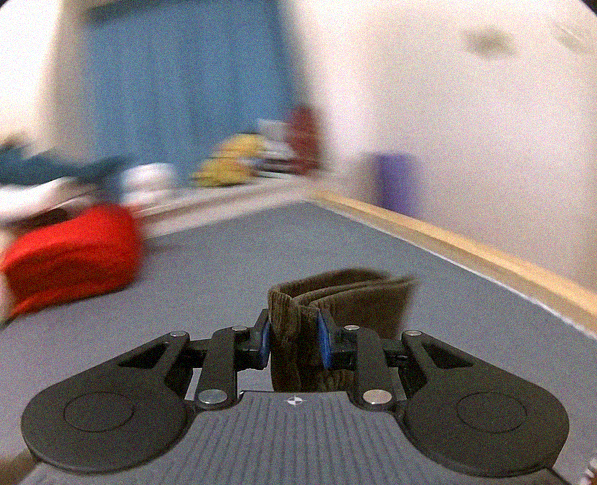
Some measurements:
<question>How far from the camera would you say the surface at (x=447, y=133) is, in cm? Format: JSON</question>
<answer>{"answer_cm": 94.9}</answer>
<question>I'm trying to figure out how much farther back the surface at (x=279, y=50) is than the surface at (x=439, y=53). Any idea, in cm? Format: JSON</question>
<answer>{"answer_cm": 97.0}</answer>
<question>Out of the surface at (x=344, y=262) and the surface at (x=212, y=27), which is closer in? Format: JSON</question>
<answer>{"answer": "surface at (x=344, y=262)"}</answer>
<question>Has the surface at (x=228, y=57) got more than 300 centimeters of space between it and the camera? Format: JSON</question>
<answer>{"answer": false}</answer>
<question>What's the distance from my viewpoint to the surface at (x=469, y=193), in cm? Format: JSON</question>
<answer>{"answer_cm": 94.0}</answer>
